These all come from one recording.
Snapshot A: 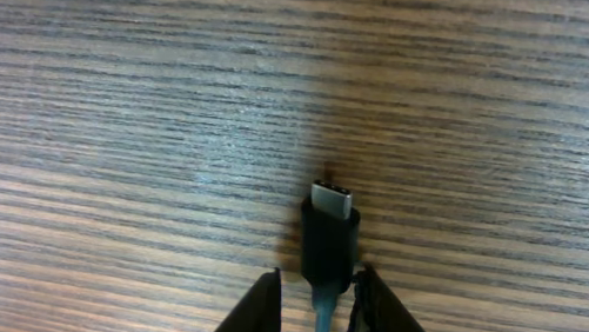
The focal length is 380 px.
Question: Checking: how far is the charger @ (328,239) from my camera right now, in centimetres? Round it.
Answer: That's 8 centimeters.

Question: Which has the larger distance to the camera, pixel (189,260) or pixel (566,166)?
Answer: Pixel (189,260) is further.

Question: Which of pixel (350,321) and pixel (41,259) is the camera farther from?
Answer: I think pixel (41,259).

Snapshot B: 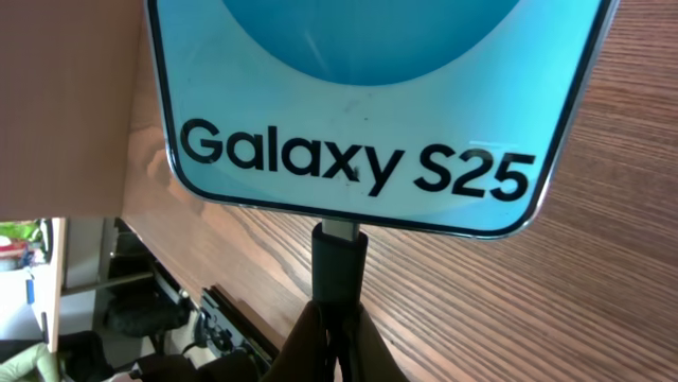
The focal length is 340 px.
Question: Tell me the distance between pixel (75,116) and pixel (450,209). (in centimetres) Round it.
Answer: approx 75 centimeters

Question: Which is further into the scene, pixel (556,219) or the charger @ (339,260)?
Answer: Pixel (556,219), it's more distant.

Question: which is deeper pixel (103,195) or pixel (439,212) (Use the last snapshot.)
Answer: That's pixel (103,195).

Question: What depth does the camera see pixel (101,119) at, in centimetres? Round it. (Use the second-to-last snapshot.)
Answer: 8 centimeters from the camera.

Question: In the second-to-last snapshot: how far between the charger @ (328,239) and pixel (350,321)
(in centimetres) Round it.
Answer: Looks like 3 centimeters.

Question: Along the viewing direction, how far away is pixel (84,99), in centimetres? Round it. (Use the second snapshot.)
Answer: That's 62 centimeters.

